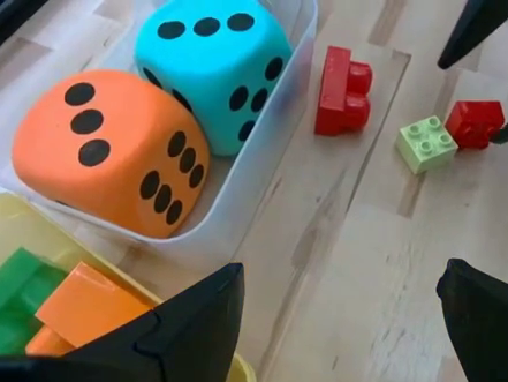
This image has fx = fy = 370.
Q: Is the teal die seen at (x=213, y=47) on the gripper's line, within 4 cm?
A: Nope.
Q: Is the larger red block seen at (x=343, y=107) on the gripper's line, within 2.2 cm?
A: Nope.
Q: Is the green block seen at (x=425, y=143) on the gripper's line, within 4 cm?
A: Nope.
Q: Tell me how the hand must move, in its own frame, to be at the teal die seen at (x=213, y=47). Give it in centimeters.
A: 6.7 cm to the left, then 7.1 cm up, then 14.5 cm forward.
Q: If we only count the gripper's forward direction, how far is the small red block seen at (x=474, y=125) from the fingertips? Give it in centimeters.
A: About 17.3 cm.
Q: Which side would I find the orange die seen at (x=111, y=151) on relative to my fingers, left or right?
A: Left.
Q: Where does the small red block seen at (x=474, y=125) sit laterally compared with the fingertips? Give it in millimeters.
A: 108 mm to the right.
